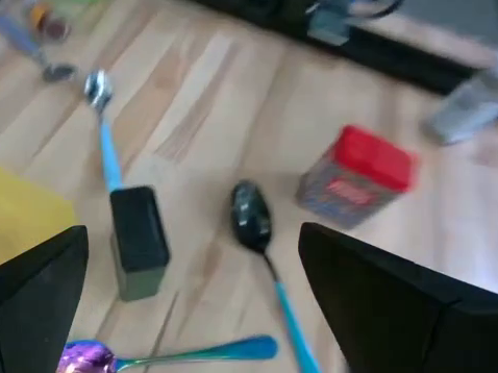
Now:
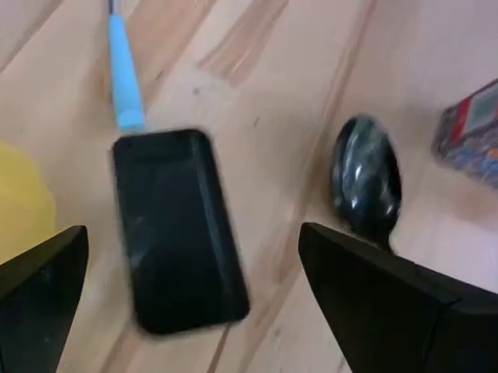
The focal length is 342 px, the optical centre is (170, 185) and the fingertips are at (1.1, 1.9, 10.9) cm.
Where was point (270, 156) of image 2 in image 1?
[198, 204]
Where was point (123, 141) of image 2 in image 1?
[114, 192]
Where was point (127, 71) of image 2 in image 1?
[112, 157]
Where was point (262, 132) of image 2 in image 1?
[192, 191]
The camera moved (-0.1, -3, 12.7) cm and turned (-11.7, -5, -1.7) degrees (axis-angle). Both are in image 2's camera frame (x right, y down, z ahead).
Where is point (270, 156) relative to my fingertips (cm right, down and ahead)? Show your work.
Match in image 1: (198, 204)
Lens distortion: small
Without the rotation = (198, 204) rotated by (11.7, 5, 1.7) degrees = (229, 135)
Parallax in x = 229 - 270 = -41 px
Pixels from centre = 229 - 170 = 59 px
Depth = (focal length × move right - pixels from centre × move ahead) / parallax = (342 × (-0.1) - 59 × 12.7) / (-41) = (-34.2 - 749.3) / (-41) = -783.5 / (-41) = 19.1 cm
Right of the camera = (x - centre x) × depth / focal length = (270 - 170) × 19.1 / 342 = 5.6 cm
Down from the camera = (y - centre y) × depth / focal length = (156 - 185) × 19.1 / 342 = -1.6 cm
From the fingertips = (right, down, depth) - fingertips = (5.6, -1.6, 19.1) - (1.1, 1.9, 10.9) = (4.5, -3.5, 8.2) cm
Between the fingers? no
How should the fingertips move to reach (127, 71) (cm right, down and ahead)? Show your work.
Match in image 1: (112, 157)
Lens distortion: small
Without the rotation = (112, 157) rotated by (11.7, 5, 1.7) degrees = (143, 84)
Parallax in x = 143 - 127 = 16 px
Pixels from centre = 143 - 170 = -27 px
Depth = (focal length × move right - pixels from centre × move ahead) / parallax = (342 × (-0.1) - (-27) × 12.7) / 16 = (-34.2 - (-342.9)) / 16 = 308.7 / 16 = 19.3 cm
Right of the camera = (x - centre x) × depth / focal length = (127 - 170) × 19.3 / 342 = -2.4 cm
Down from the camera = (y - centre y) × depth / focal length = (71 - 185) × 19.3 / 342 = -6.4 cm
From the fingertips = (right, down, depth) - fingertips = (-2.4, -6.4, 19.3) - (1.1, 1.9, 10.9) = (-3.5, -8.3, 8.4) cm
Between the fingers? no
